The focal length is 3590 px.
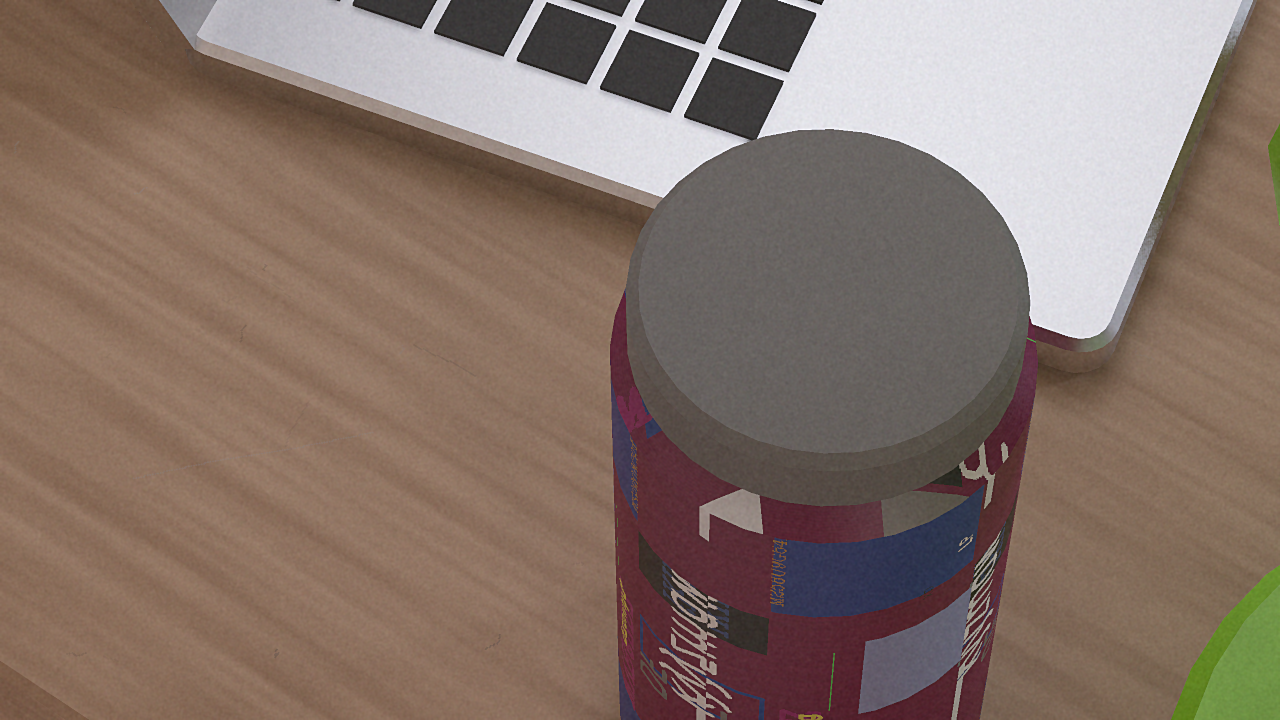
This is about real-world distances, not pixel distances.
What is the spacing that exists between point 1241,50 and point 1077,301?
0.271 ft

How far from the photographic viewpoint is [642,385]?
22.15 inches

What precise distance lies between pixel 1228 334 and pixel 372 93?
18.4cm

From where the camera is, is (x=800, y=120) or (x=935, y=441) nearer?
(x=935, y=441)

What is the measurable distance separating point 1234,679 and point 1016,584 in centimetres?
6.2

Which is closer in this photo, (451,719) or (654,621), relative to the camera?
(654,621)

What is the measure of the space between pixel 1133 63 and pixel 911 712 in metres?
0.19

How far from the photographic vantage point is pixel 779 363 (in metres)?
0.55

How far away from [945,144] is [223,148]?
0.498ft

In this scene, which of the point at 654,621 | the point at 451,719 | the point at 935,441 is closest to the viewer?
the point at 935,441

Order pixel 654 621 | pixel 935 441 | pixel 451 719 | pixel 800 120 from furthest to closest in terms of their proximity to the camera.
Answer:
1. pixel 800 120
2. pixel 451 719
3. pixel 654 621
4. pixel 935 441

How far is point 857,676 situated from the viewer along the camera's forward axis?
0.60 m

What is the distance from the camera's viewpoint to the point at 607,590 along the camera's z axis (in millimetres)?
704

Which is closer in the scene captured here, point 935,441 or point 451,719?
point 935,441

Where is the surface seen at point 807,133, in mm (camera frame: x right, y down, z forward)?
(27, -36, 577)

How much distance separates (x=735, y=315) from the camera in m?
0.56

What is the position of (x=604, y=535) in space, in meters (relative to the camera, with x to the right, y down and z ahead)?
(-0.007, 0.035, 0.710)

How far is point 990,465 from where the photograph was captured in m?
0.57

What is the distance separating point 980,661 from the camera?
63.6 cm

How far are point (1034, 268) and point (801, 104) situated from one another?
0.202 feet

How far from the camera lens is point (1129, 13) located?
0.76 meters

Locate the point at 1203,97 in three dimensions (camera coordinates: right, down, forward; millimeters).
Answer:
(118, -55, 750)

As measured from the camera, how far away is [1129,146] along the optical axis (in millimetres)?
743
